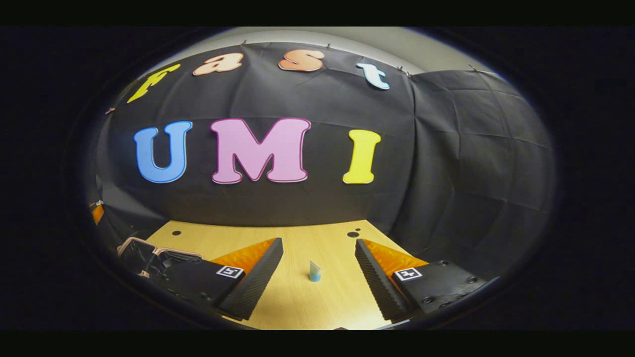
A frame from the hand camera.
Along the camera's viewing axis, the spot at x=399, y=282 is 5.8 cm out.
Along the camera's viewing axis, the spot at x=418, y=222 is 74.1 cm out.
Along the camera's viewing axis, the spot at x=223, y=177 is 51.6 cm out.
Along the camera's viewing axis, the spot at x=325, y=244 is 60.3 cm out.
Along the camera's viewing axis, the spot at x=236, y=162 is 50.8 cm out.
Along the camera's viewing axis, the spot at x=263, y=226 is 67.3 cm out.
